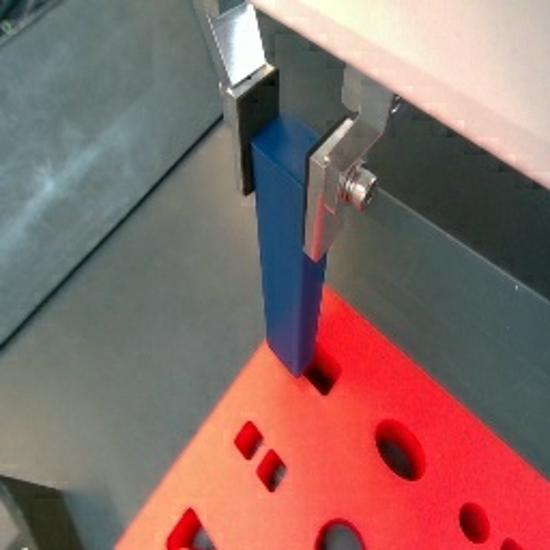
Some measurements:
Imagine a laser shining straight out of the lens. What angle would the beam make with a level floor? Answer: roughly 57 degrees
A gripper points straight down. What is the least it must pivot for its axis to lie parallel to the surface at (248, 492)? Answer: roughly 89 degrees
